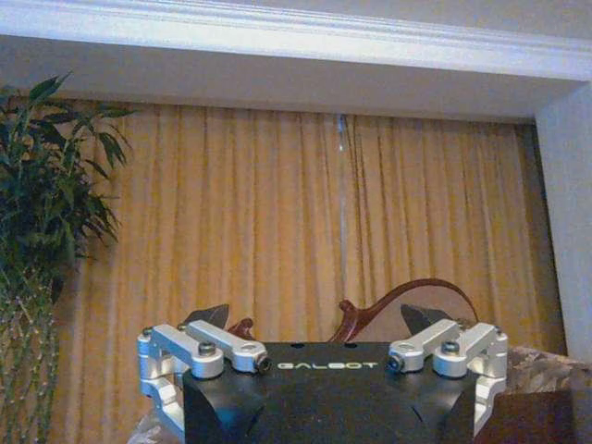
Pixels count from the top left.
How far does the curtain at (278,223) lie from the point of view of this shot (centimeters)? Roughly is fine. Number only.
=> 257
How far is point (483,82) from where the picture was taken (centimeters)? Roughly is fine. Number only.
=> 223
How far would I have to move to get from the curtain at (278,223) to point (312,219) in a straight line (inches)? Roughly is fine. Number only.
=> 9
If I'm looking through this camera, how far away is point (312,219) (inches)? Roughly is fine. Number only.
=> 103
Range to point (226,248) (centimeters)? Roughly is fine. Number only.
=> 248
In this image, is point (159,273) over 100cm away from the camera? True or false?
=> true
